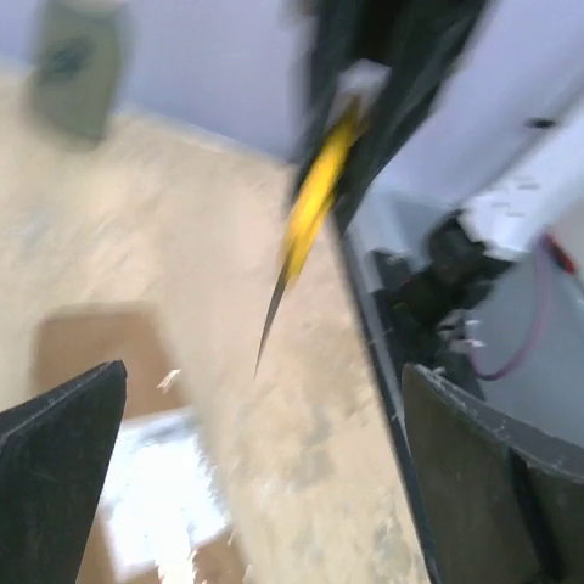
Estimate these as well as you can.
<question>From the camera's view, which way should the gripper move to get away from the grey-green bottle at column 80, row 51: left or right?</question>
<answer>right</answer>
<question>Mirror this picture across its horizontal midline: is the grey-green bottle at column 80, row 51 now right or left of centre?</question>
<answer>left</answer>
